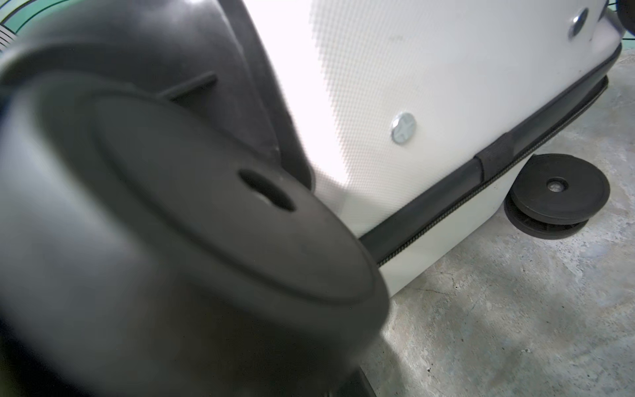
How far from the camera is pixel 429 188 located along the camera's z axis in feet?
0.398

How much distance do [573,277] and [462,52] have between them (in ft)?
0.716

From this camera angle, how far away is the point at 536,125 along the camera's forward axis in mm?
144

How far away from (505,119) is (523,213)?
0.152 m

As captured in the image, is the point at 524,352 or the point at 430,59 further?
the point at 524,352

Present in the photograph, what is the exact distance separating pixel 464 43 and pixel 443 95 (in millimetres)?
18

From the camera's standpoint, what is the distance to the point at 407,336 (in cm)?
18.8

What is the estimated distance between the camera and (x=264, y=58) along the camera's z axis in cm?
6.9

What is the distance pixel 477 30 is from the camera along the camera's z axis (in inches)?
3.36

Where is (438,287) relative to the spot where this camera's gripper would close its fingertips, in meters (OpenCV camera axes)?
(0.106, 0.027, 0.109)

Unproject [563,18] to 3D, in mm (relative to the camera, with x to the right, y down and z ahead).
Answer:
(122, -84, 112)

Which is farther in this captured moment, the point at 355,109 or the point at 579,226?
the point at 579,226

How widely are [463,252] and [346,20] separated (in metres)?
0.224

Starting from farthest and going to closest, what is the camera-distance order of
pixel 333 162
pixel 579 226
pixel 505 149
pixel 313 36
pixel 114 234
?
1. pixel 579 226
2. pixel 505 149
3. pixel 333 162
4. pixel 313 36
5. pixel 114 234

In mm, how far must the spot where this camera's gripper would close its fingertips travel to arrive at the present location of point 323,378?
38

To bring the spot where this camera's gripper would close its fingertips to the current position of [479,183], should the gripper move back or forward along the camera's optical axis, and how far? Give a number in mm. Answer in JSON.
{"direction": "forward", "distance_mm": 40}

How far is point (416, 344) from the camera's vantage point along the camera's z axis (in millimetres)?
183

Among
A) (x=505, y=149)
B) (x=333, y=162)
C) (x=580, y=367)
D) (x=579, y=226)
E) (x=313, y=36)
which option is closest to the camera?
(x=313, y=36)

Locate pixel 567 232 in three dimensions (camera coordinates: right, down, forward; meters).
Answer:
(0.227, 0.031, 0.206)

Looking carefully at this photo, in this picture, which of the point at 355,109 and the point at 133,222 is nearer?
the point at 133,222

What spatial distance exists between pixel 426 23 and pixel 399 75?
1.6 centimetres

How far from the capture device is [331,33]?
64 millimetres

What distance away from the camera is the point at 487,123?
0.117 m

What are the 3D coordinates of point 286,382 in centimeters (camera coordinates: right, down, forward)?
(-0.9, 4.2, 5.4)

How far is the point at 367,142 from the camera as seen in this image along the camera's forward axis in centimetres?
8.6

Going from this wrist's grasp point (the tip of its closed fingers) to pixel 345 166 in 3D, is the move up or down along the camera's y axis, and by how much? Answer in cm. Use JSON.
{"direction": "up", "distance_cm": 6.2}

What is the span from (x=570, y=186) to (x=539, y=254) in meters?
0.079
